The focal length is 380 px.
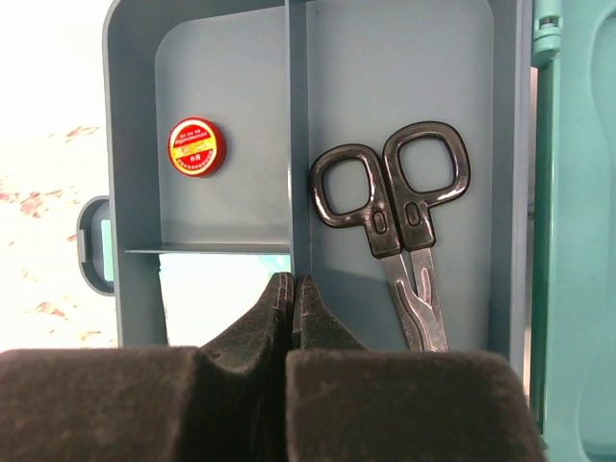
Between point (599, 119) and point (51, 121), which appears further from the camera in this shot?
point (51, 121)

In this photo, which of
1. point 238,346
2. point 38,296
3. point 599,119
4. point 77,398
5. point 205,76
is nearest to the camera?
point 77,398

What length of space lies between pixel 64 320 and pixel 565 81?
0.398 meters

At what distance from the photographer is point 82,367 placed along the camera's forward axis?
0.033 metres

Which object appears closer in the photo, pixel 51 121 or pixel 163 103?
pixel 163 103

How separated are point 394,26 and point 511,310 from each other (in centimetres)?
12.9

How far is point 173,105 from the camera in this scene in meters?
0.190

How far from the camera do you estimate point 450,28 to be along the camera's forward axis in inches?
6.28

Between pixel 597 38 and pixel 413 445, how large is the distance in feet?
0.619

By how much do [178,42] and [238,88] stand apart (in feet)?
0.130

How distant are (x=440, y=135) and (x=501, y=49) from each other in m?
0.040

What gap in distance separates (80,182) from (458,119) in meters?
0.302

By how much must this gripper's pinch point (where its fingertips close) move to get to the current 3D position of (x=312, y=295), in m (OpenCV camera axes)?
(0.006, -0.001, -0.035)

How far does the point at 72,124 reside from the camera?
314mm

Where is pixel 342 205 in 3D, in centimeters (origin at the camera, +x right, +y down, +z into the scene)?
(1.5, -1.3, 17.7)

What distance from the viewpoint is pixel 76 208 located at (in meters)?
0.320

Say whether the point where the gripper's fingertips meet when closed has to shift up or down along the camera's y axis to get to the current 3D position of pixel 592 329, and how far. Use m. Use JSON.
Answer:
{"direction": "down", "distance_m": 0.023}

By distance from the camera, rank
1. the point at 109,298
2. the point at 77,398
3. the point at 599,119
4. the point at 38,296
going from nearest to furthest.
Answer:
the point at 77,398, the point at 599,119, the point at 109,298, the point at 38,296

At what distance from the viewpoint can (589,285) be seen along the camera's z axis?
0.543 feet

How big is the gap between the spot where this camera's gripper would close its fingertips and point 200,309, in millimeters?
57

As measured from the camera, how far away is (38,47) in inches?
12.49

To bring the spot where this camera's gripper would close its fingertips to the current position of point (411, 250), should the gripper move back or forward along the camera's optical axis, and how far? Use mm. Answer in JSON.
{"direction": "forward", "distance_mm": 21}

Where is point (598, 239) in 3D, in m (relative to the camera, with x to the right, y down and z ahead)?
(0.126, 0.002, 0.163)

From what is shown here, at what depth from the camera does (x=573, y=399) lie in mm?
173

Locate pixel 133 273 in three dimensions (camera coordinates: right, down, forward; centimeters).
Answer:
(-8.3, 1.9, 17.5)

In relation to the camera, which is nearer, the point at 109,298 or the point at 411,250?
the point at 411,250

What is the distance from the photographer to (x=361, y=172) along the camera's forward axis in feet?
0.570
